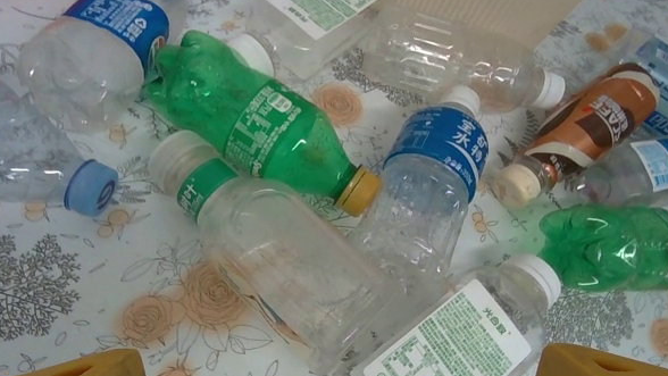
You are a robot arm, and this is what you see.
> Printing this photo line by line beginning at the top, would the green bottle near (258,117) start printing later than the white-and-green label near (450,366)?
no
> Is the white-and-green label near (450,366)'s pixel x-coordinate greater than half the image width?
yes
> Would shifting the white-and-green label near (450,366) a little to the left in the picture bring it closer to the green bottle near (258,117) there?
yes
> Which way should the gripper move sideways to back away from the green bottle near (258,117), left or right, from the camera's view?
right
